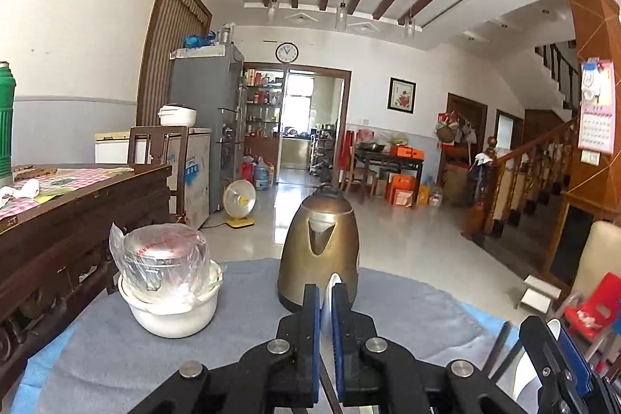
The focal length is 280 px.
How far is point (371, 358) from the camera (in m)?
0.076
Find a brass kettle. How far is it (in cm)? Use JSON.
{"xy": [322, 238], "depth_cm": 40.9}
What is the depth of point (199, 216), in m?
2.071
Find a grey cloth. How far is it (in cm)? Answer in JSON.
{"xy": [111, 363], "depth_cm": 25.4}
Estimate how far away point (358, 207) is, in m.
3.272
